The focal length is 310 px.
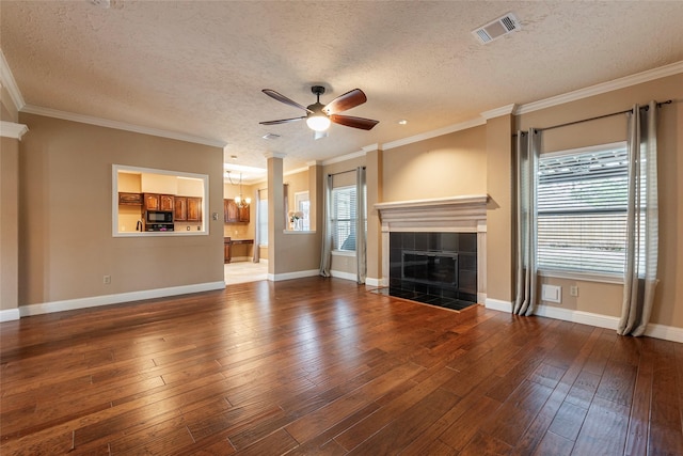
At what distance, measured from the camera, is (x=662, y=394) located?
217 centimetres

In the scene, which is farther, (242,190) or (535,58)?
(242,190)

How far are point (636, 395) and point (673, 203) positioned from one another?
7.22 ft

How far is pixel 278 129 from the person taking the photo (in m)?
5.05

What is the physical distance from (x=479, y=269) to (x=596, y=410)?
2839 millimetres

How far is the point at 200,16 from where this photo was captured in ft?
7.82

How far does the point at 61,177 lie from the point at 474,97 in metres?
5.80

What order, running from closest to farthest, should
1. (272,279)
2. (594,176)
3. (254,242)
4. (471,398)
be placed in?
(471,398) < (594,176) < (272,279) < (254,242)

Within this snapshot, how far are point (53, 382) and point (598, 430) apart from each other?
3.76 meters

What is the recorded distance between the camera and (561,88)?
3617 mm

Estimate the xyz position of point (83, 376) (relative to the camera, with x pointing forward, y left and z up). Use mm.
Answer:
(2455, 2068, -1190)

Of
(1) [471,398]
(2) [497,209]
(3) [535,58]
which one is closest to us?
(1) [471,398]

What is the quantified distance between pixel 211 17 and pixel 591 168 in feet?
14.1

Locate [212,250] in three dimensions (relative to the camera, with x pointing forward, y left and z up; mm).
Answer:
(5840, 2454, -428)

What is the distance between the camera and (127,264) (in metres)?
4.92

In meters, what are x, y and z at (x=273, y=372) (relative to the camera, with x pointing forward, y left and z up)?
(2.52, 0.56, -1.19)

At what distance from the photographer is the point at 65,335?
337 centimetres

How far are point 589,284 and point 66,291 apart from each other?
7.00m

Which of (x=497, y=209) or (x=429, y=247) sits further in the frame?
(x=429, y=247)

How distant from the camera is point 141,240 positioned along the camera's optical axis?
5055mm

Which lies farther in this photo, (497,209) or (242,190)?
(242,190)

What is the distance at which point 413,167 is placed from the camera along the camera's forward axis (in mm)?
5629

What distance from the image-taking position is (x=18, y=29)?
2514 mm
